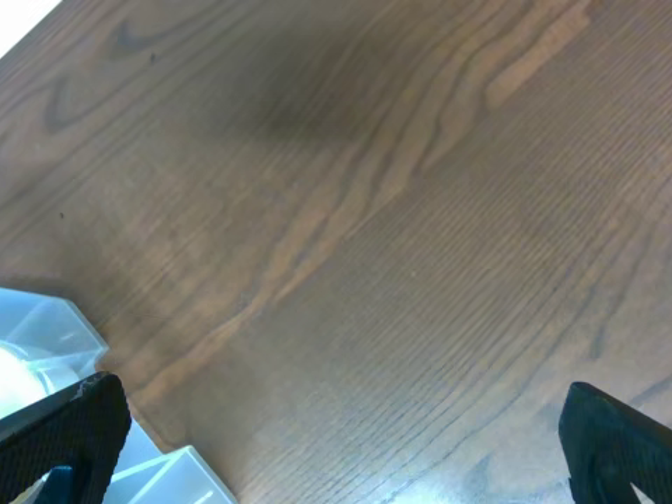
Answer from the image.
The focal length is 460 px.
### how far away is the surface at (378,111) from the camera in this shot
Around 35.7 centimetres

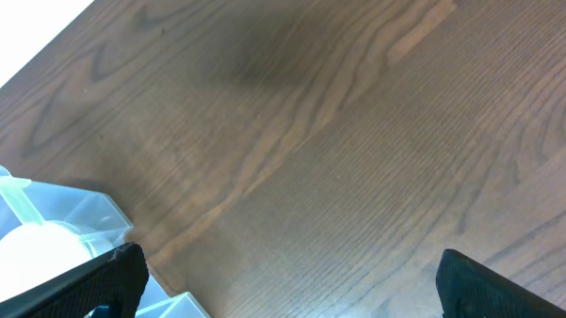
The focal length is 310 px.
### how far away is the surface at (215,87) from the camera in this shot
Around 37.6 centimetres

